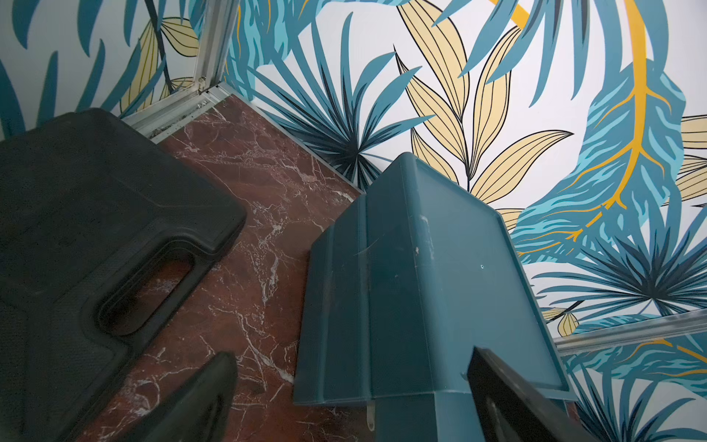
need distance the flat black plastic case located at [95, 210] to the spot at pixel [391, 367]
[a] 50.0 cm [b] 27.7 cm
b
need distance the spot at pixel [514, 225] to the spot at pixel [437, 209]
[a] 23.7 cm [b] 12.5 cm [c] 44.9 cm
c
need distance the spot at pixel [577, 242] to the spot at pixel [454, 383]
[a] 89.0 cm [b] 127.3 cm [c] 62.3 cm [d] 43.6 cm
c
need distance the spot at pixel [389, 27] to the spot at pixel [596, 225]
[a] 124.5 cm [b] 57.4 cm [c] 183.3 cm [d] 84.5 cm
b
Estimate how far from the lens the flat black plastic case located at [95, 210] is.
[a] 13.4 cm [b] 21.6 cm
b
I need to know: is the spot at pixel [577, 242] nearer the camera than the spot at pixel [437, 209] is?
[a] No [b] Yes
a
